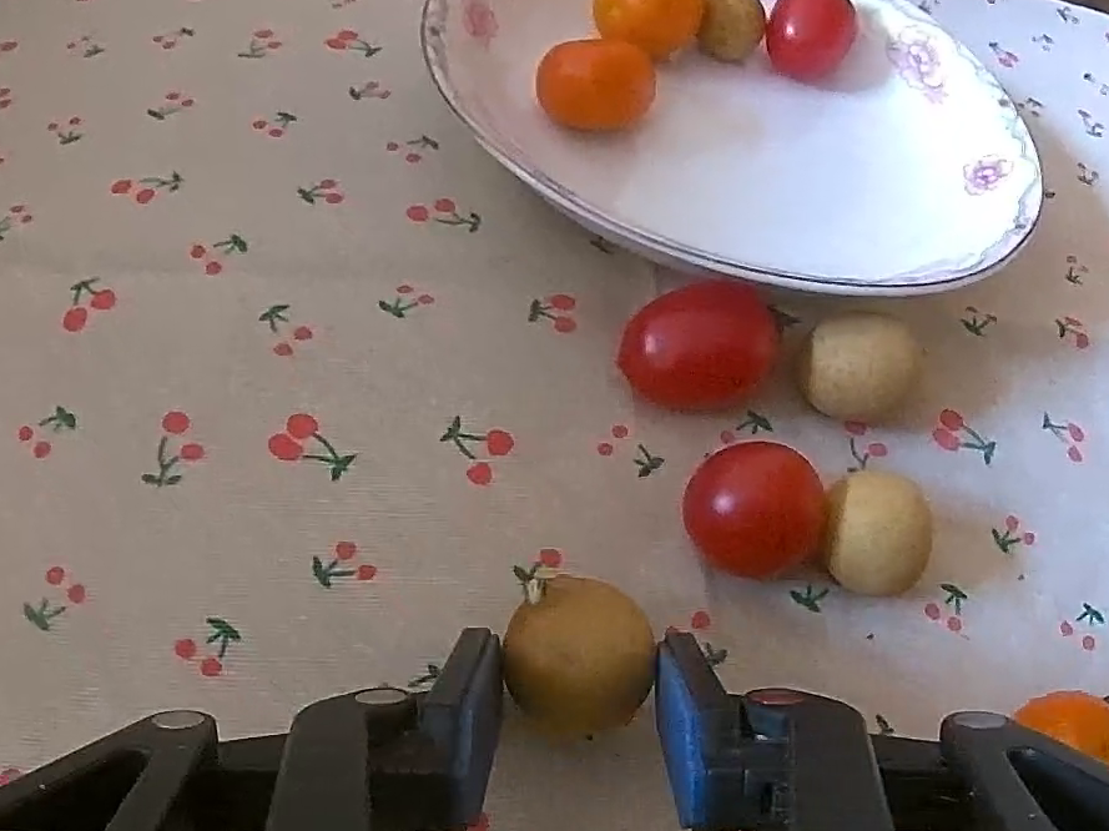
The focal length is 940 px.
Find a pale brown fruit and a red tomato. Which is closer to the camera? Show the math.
Pale brown fruit: pixel (576, 641), depth ≈ 14.7 cm
Red tomato: pixel (701, 343), depth ≈ 20.5 cm
Comparison: 14.7 < 20.5
Closer: pale brown fruit
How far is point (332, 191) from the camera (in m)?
0.238
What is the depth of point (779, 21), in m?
0.284
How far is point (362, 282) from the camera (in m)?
0.222
